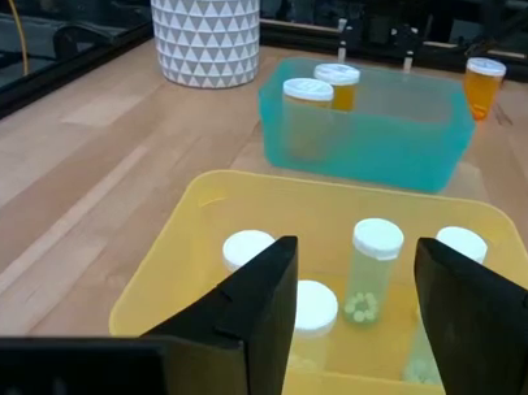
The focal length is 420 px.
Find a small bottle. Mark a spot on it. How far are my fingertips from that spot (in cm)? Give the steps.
Where the fingertips would meet: pixel (358, 260), depth ≈ 11.0 cm
Small bottle: pixel (377, 234), depth ≈ 22.7 cm
Ahead = object depth − fingertip depth = 22.7 − 11.0 = 11.7 cm
Right of the fingertips ≈ 2.1 cm
Down from the fingertips ≈ 0.6 cm
Distance = √(ahead² + right² + down²) = √(11.7² + 2.1² + 0.6²) = 11.9 cm
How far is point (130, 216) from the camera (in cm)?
31.8
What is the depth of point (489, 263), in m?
0.25
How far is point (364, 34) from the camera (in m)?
0.68
